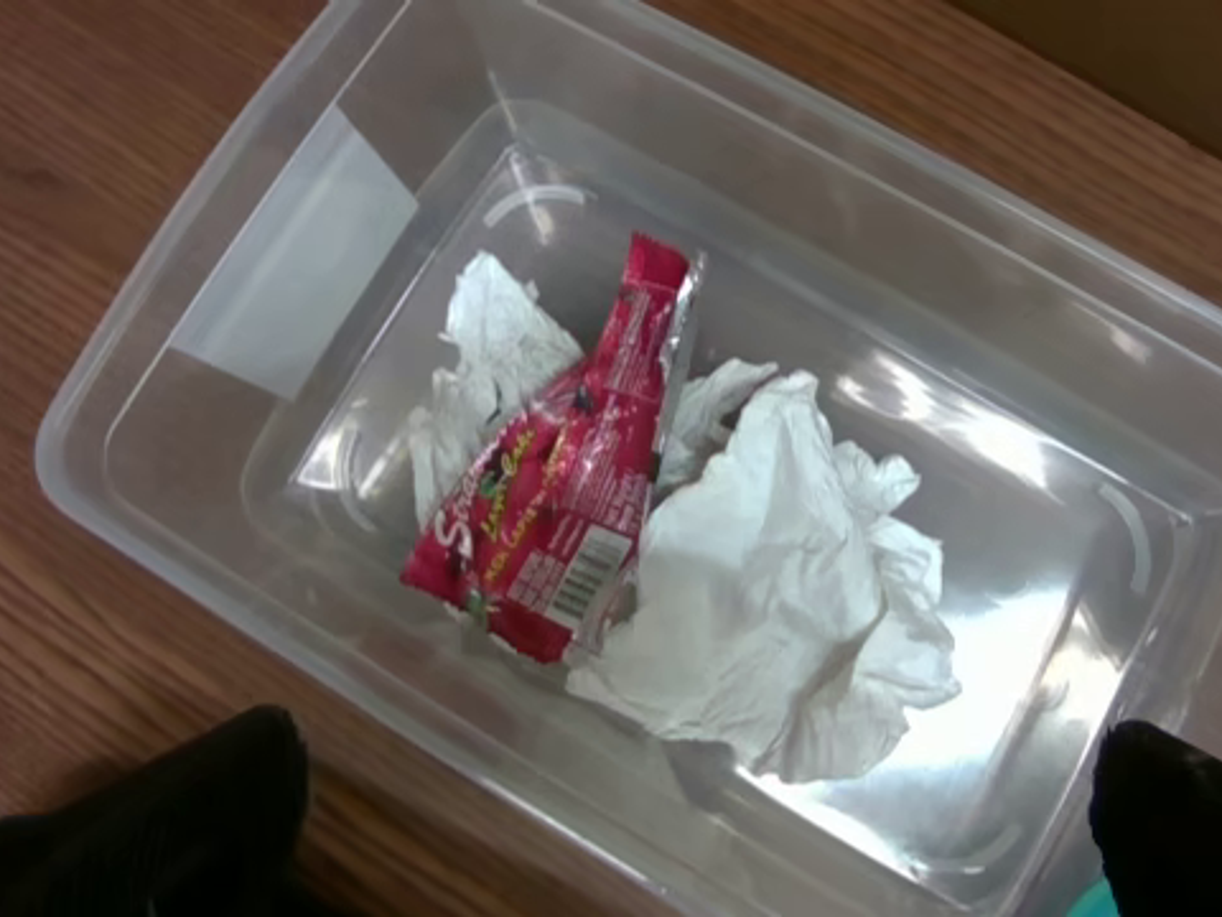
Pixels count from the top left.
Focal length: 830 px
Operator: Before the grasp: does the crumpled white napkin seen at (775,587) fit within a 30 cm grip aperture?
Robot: yes
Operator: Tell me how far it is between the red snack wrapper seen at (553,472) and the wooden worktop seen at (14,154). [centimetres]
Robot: 26.1 cm
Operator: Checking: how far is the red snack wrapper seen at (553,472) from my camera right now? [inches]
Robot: 10.5 in
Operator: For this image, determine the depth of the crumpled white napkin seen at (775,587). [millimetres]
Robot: 265 mm
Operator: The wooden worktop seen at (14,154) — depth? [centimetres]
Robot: 32.2 cm
